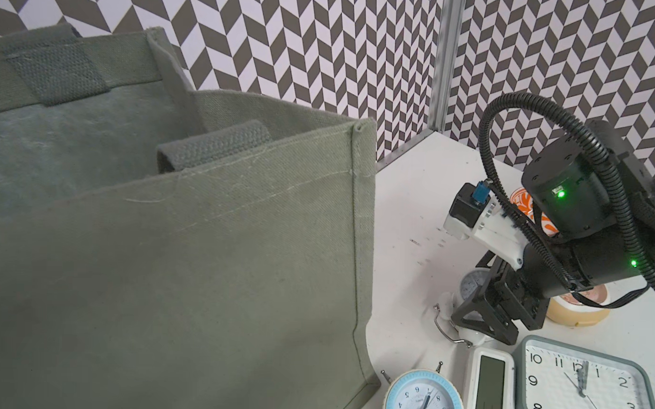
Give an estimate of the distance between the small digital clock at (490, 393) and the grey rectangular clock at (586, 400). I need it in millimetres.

99 millimeters

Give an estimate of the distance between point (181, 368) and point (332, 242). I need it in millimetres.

95 millimeters

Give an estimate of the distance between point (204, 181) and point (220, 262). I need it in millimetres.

38 millimeters

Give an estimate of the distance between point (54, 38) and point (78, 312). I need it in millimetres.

197 millimeters

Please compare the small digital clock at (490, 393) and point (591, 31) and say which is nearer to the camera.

the small digital clock at (490, 393)

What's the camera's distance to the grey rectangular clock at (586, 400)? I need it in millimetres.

270 millimeters

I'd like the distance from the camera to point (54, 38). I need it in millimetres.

248 millimeters

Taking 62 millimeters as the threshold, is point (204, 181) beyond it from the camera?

yes

